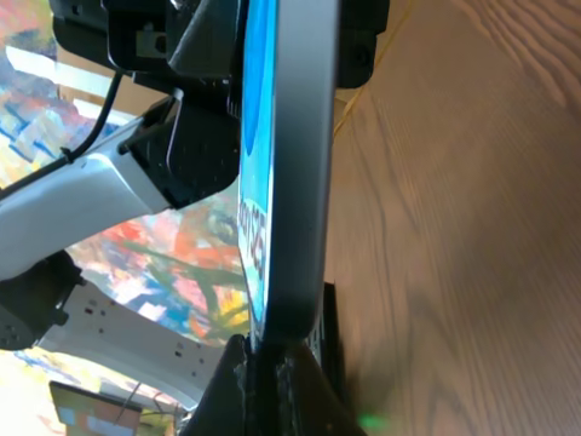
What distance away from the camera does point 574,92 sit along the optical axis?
32.0 centimetres

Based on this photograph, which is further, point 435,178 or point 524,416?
point 435,178

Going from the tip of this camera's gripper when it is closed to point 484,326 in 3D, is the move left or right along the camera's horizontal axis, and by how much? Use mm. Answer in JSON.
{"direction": "right", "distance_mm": 165}

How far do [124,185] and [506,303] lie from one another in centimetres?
29.8

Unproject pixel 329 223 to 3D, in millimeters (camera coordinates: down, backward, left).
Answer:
(10, -738, -71)

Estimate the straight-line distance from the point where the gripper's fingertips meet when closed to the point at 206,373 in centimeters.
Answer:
37.9

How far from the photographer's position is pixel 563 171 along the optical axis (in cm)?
30.8

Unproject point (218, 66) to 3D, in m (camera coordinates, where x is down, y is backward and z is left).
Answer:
(-0.046, -0.118, 0.022)

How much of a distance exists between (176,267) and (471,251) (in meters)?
0.991

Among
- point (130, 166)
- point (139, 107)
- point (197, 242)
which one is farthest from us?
point (197, 242)

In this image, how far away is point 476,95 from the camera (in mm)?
435

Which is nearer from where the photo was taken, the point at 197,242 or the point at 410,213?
the point at 410,213

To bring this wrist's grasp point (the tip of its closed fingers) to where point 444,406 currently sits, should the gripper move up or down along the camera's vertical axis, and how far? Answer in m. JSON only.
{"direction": "down", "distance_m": 0.125}

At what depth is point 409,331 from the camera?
42.0 cm

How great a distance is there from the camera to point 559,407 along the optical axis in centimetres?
25.9

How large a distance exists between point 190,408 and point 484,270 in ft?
1.089

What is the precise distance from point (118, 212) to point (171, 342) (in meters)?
0.212

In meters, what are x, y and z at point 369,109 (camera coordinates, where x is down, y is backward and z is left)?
(-0.193, -0.716, -0.139)

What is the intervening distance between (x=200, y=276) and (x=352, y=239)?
740 millimetres

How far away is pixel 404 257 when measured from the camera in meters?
0.471

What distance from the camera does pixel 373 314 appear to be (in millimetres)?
500

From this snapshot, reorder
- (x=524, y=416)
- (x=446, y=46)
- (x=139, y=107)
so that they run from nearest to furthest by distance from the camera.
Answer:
(x=524, y=416) → (x=446, y=46) → (x=139, y=107)

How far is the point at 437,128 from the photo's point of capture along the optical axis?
1.597ft

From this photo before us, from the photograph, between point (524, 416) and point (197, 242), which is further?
point (197, 242)

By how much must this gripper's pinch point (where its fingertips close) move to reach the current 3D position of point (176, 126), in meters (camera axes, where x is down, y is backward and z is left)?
(-0.088, -0.132, 0.058)

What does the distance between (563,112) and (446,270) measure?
0.537 feet

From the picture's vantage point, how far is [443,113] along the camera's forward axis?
1.592 feet
